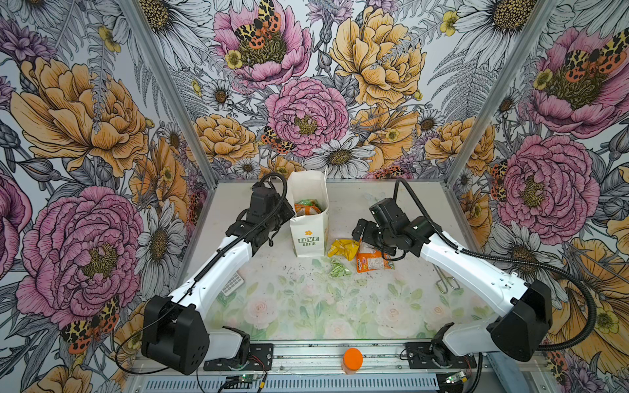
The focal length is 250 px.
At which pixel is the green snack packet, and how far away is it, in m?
(313, 202), 0.983 m
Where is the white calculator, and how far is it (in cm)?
(236, 280), 89.6 cm
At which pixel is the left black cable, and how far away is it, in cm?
(285, 196), 62.5 cm
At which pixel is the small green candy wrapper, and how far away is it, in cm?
(338, 269), 89.5 cm
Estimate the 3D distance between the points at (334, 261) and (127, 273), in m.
0.651
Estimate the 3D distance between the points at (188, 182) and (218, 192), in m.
0.186
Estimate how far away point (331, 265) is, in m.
0.944
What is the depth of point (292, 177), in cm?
92.7
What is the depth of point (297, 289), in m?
0.894
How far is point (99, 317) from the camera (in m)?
0.634
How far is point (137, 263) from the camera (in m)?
0.768
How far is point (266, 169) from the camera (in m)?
1.230
